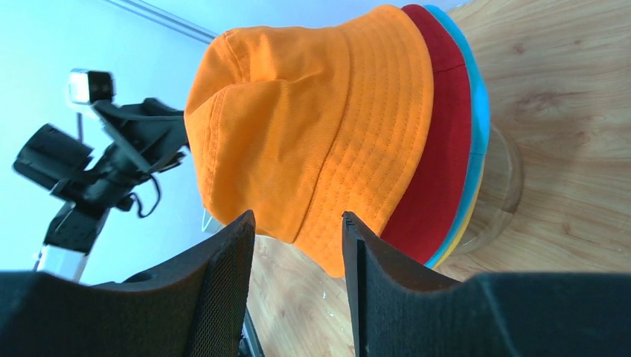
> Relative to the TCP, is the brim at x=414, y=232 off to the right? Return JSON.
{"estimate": true}
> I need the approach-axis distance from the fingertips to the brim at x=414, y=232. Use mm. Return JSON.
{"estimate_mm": 28}
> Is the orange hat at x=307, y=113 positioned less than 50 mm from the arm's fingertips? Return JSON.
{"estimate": false}
